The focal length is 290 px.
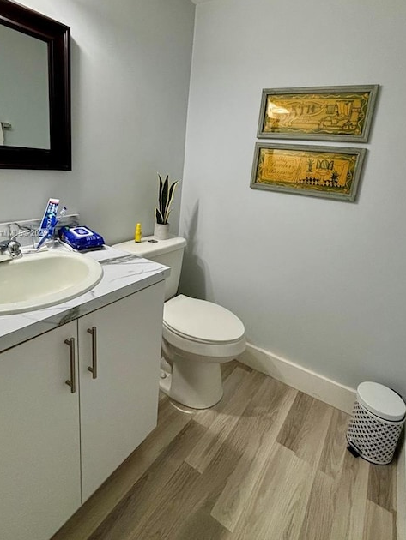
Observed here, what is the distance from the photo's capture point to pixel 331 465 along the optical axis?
4.64ft

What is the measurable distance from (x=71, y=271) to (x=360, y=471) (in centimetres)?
152

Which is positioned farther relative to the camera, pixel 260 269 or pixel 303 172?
pixel 260 269

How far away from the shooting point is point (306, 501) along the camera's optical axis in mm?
1272

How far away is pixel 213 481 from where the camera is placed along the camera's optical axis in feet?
4.30

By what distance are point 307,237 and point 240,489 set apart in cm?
116

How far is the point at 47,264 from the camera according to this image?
110 cm

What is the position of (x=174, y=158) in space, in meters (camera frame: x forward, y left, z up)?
(1.75, 0.18, 0.72)

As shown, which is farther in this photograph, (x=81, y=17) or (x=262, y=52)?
(x=262, y=52)

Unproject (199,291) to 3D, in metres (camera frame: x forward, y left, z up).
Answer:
(2.06, 0.02, -0.13)

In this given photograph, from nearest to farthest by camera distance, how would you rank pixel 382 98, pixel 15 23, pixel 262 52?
pixel 15 23, pixel 382 98, pixel 262 52

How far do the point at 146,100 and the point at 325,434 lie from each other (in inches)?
77.0

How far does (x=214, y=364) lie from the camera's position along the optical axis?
1.56 metres

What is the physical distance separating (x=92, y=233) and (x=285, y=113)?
1136 mm

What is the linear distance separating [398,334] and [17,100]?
1.91m

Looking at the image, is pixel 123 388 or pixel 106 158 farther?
pixel 106 158

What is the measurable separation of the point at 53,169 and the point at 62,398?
2.82 feet

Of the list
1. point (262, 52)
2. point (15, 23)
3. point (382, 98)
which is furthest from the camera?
point (262, 52)

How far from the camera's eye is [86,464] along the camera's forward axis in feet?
3.39

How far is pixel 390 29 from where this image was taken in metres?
1.08

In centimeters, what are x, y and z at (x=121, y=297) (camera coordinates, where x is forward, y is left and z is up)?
(94, 26, -8)

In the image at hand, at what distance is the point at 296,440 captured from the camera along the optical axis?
4.96ft

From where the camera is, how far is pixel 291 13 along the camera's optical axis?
1267 mm
